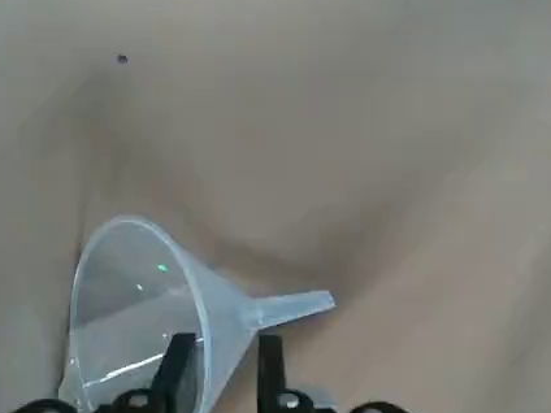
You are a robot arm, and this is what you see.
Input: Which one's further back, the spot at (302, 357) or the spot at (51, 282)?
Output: The spot at (302, 357).
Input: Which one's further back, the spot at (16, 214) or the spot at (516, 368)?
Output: The spot at (516, 368).
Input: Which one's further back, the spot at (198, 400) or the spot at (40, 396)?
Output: The spot at (40, 396).
